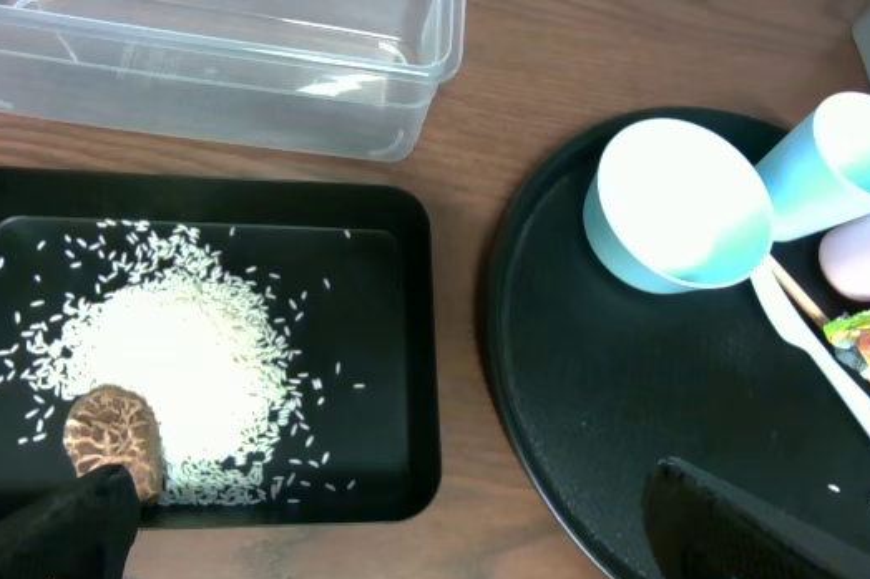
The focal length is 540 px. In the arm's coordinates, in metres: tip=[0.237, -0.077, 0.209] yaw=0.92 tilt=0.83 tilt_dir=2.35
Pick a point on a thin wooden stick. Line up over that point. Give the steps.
Thin wooden stick: pixel (792, 287)
Going straight down, the gripper lands at: (327, 497)
Gap right in the picture ≈ 0.316 m
Gap up in the picture ≈ 0.141 m
Picture right, in the arm's axes = (cos(yaw), sin(yaw)) = (cos(0.92), sin(0.92)) = (0.606, 0.796)
Picture up, in the arm's axes = (-sin(yaw), cos(yaw)) = (-0.796, 0.606)
Move = gap right · picture right + gap up · picture up = 0.316 · (0.606, 0.796) + 0.141 · (-0.796, 0.606) = (0.079, 0.337) m
Target = tip + move = (0.237, -0.077) + (0.079, 0.337) = (0.316, 0.260) m
Distance to move = √(0.079² + 0.337²) = 0.346 m
Lined up already (within 0.02 m)? 0.346 ≥ 0.02, so no
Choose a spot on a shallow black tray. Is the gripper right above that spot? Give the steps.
Shallow black tray: pixel (641, 379)
Going straight down, the gripper lands at: (327, 497)
Gap right in the picture ≈ 0.195 m
Gap up in the picture ≈ 0.073 m
Picture right, in the arm's axes = (cos(yaw), sin(yaw)) = (cos(0.92), sin(0.92)) = (0.606, 0.796)
Picture up, in the arm's axes = (-sin(yaw), cos(yaw)) = (-0.796, 0.606)
Move = gap right · picture right + gap up · picture up = 0.195 · (0.606, 0.796) + 0.073 · (-0.796, 0.606) = (0.060, 0.199) m
Target = tip + move = (0.237, -0.077) + (0.060, 0.199) = (0.297, 0.122) m
Distance to move = √(0.060² + 0.199²) = 0.208 m
Lined up (within 0.02 m)? 0.208 ≥ 0.02, so no
